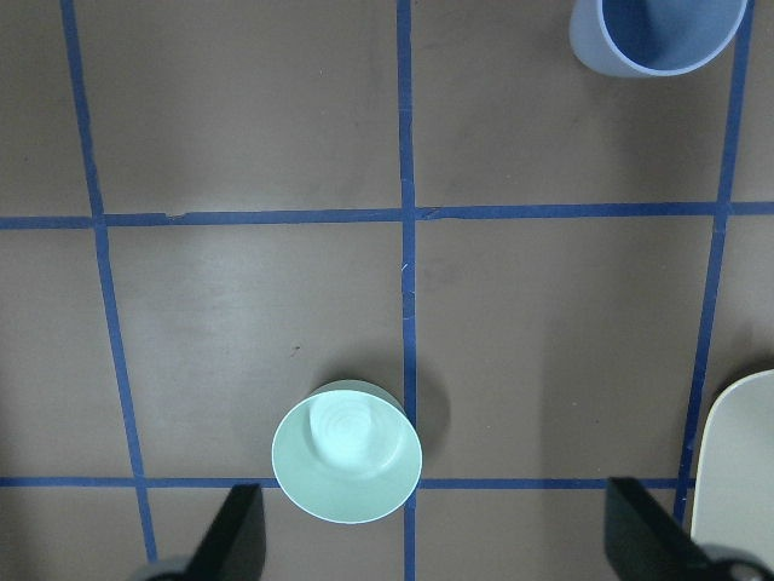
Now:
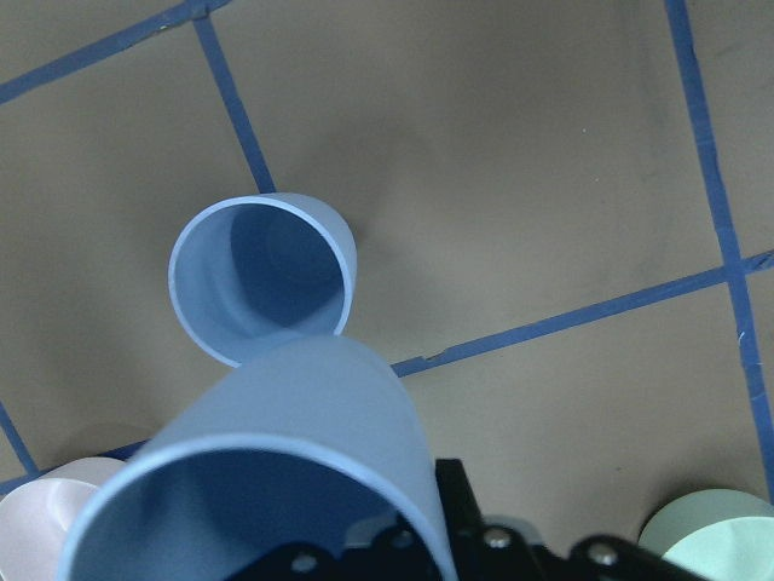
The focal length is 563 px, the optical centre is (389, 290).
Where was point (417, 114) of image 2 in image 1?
[201, 17]
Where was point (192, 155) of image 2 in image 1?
out of view
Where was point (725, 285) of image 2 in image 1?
[399, 223]
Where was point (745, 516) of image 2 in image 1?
[361, 393]
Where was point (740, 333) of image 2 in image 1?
[404, 264]
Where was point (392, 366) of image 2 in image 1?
[138, 214]
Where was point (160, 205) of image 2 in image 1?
out of view
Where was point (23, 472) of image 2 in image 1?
out of view
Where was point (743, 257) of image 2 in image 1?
[416, 206]
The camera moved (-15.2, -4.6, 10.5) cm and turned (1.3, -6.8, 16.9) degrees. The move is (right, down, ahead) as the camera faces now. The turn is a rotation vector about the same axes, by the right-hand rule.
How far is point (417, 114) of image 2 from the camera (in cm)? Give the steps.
Same point in image 1: (201, 17)
Lens distortion: small
Corrected for the turn = (201, 17) rotated by (-1.3, 6.8, -16.9) degrees = (208, 96)
Disparity in x = 208 - 417 = -209 px
Pixels from centre = 208 - 389 = -181 px
Depth = (focal length * move right - pixels from centre * move ahead) / disparity = (563 * (-15.2) - (-181) * 10.5) / (-209) = (-8557.6 - (-1900.5)) / (-209) = -6657.1 / (-209) = 31.9 cm
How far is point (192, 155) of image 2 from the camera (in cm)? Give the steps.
Same point in image 1: out of view, so can't triangulate
Depth by eye ≈ 33.1 cm
